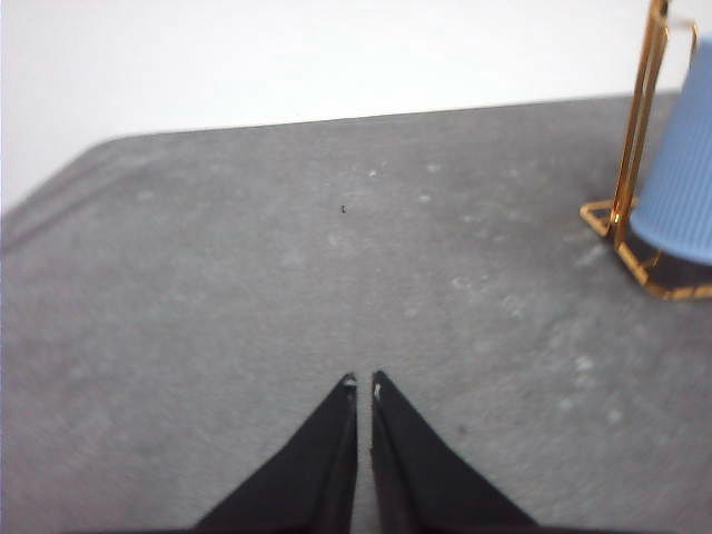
Input: does point (296,254) sit closer to the lens than the blue cup seen at (680,168) does
Output: No.
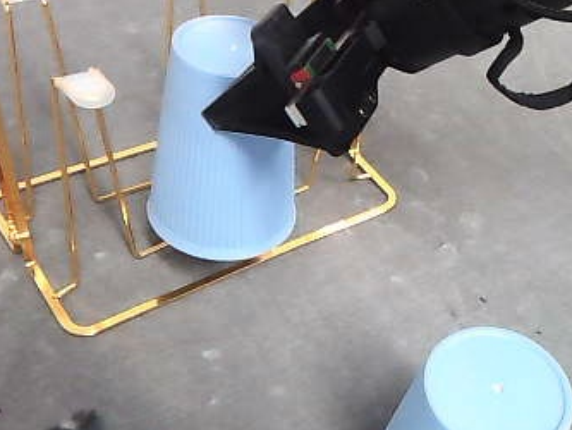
Input: does point (502,406) sit closer to the lens than point (445,234) does
Output: Yes.
